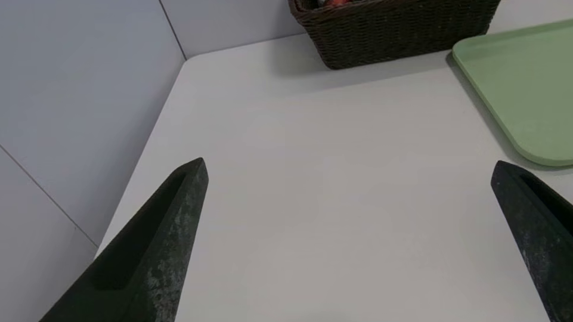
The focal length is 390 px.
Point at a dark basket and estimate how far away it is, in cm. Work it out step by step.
Pixel: (395, 31)
Opposite edges: (296, 19), (494, 12)
Apparent size = √((494 - 296)² + (19 - 12)²) = 198 px
Actual size ≈ 26.0 cm
Distance = focal length · actual size / apparent size = 390 · 26.0 / 198 = 51.2 cm
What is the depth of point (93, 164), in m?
0.447
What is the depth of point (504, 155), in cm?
37.5
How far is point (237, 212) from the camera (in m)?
0.385
